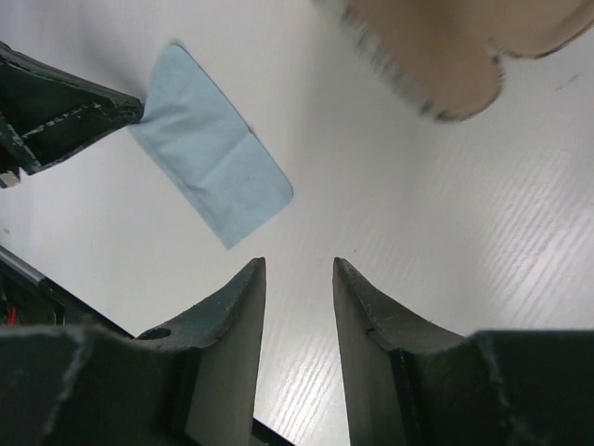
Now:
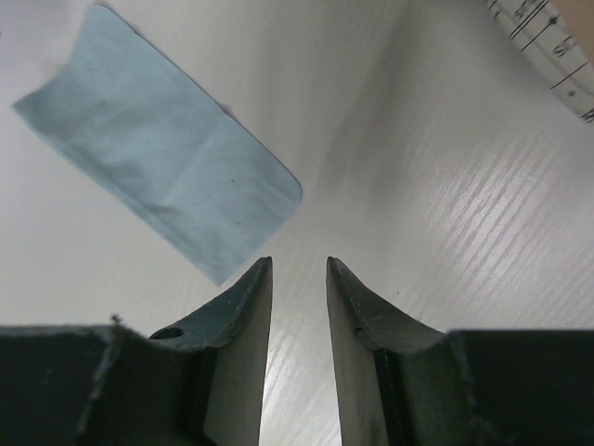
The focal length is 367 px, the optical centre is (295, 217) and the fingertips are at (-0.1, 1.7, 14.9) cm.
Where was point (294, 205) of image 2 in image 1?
[285, 199]
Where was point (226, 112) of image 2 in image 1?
[251, 131]
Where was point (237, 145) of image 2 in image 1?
[254, 154]
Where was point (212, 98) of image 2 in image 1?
[243, 120]
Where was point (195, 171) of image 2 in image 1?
[224, 167]
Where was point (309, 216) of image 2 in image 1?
[295, 207]
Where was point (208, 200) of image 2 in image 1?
[229, 188]
